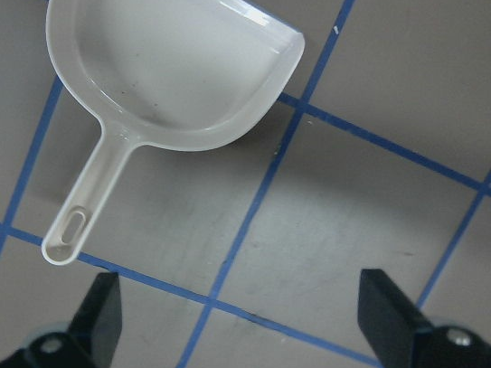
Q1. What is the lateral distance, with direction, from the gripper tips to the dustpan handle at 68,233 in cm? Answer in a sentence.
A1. The side-to-side move that centers the gripper on the dustpan handle at 68,233 is 14.3 cm left.

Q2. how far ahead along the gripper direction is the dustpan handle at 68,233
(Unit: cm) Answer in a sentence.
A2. Along the tool axis, the dustpan handle at 68,233 sits beyond the tool tip by 21.3 cm.

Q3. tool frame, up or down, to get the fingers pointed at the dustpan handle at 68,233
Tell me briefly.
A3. Go down.

